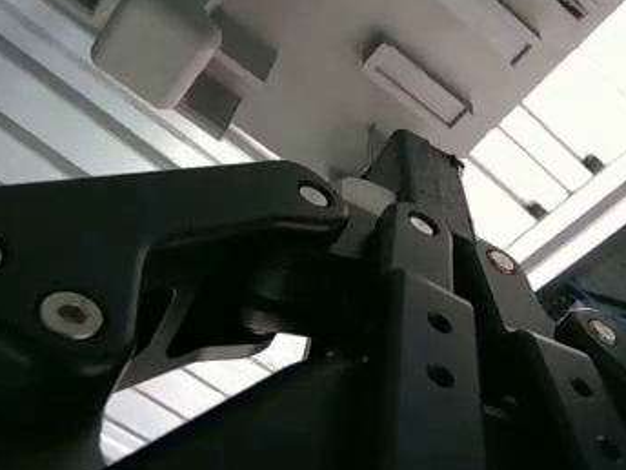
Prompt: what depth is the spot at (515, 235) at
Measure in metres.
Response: Looks like 0.403 m.

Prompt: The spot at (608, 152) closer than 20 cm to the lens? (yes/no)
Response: no

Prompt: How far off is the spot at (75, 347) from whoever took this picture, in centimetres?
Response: 7.4 cm.

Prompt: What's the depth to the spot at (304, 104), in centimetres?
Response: 36.5 cm from the camera.

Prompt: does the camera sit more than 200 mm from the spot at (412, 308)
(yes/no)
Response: no

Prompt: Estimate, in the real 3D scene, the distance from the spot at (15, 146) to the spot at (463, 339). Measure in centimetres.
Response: 36.6 cm

